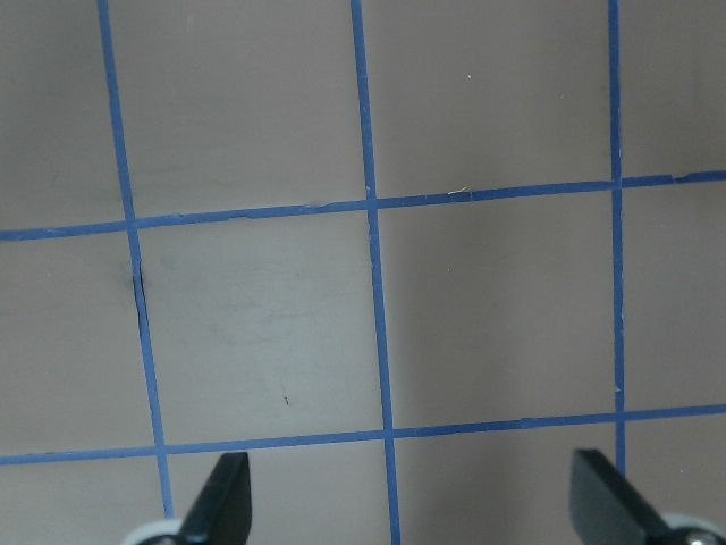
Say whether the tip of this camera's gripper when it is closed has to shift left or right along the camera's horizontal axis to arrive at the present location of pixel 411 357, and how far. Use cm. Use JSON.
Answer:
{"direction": "right", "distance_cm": 3.2}

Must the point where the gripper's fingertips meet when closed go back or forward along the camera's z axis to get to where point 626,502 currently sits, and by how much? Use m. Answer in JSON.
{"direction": "back", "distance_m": 0.044}

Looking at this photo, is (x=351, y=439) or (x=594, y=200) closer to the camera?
(x=594, y=200)

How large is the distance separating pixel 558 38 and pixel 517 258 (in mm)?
212

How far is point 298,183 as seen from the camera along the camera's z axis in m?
0.517

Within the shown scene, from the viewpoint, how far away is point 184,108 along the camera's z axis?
509 millimetres

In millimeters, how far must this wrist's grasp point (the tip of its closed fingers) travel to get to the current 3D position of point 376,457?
414

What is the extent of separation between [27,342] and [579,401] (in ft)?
1.876

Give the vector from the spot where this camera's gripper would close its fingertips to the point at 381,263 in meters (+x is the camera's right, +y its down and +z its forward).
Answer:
(0.002, -0.066, 0.366)

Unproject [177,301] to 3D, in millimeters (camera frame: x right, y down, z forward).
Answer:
(-193, 30, 533)

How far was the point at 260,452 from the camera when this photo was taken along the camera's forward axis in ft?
1.812

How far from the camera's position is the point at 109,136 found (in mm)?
513

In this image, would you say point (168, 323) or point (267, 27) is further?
point (168, 323)

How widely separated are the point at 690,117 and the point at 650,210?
9.5cm

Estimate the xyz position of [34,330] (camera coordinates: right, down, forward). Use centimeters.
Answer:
(-34.3, 6.1, 53.9)

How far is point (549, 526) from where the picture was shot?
55.7 cm

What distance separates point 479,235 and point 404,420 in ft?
0.675

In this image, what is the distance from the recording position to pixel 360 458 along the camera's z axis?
1.810 feet

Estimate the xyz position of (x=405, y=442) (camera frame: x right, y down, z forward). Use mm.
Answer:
(39, 178, 549)

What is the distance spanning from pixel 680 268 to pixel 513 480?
275 mm

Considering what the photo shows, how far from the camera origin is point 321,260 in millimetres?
526

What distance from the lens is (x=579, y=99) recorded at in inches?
19.84

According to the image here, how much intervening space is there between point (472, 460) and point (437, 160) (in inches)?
12.25

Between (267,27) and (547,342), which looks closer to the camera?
(267,27)

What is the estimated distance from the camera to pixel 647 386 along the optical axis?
53.8cm
